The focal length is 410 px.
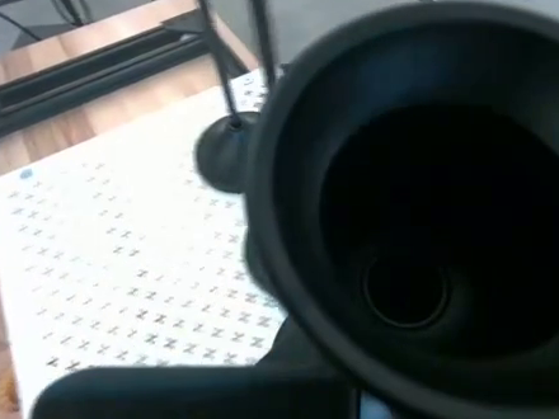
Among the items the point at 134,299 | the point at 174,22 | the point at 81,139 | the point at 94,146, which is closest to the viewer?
the point at 134,299

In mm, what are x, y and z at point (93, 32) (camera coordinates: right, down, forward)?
(-275, -265, 654)

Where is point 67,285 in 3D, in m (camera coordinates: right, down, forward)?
(-0.122, 0.044, 0.255)

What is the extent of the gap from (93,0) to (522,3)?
2.011 m

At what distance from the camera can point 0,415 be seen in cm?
37.2

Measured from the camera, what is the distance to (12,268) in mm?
266

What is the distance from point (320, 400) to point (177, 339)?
0.680ft

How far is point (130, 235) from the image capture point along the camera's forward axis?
26.8 cm

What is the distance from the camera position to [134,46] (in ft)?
1.986

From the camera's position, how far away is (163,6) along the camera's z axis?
2.213 ft

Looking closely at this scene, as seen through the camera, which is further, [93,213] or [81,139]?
[81,139]

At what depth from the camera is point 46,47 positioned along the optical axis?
0.646 metres

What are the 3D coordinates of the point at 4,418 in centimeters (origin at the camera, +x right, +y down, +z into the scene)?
(-22.7, 17.4, 37.0)

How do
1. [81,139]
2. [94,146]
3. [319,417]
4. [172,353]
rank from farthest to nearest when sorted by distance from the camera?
[81,139]
[94,146]
[172,353]
[319,417]

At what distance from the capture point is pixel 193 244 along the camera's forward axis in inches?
10.18

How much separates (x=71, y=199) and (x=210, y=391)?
0.286 m

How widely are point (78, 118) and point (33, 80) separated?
0.285ft

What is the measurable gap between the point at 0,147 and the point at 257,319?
0.485 meters

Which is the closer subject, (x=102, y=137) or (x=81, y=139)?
(x=102, y=137)

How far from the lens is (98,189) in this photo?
0.292m

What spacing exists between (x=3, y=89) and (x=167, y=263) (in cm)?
47.8

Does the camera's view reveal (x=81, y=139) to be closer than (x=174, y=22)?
Yes

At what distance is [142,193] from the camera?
0.937 feet
